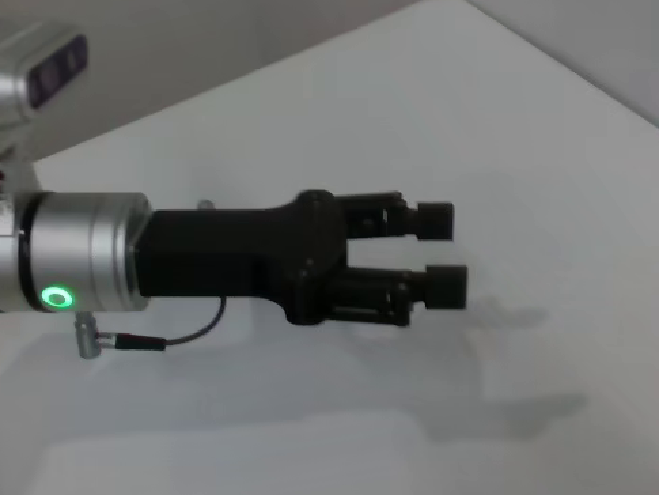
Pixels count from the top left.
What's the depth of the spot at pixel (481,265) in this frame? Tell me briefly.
507mm from the camera.
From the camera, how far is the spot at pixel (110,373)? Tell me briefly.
I'd say 510mm.
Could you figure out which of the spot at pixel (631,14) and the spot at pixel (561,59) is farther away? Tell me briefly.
The spot at pixel (561,59).
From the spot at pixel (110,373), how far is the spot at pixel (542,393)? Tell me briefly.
It's about 258mm.
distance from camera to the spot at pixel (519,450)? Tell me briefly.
The camera is 414mm from the spot at pixel (519,450).
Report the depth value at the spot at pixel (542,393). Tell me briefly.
Approximately 434mm.
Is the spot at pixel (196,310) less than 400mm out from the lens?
no
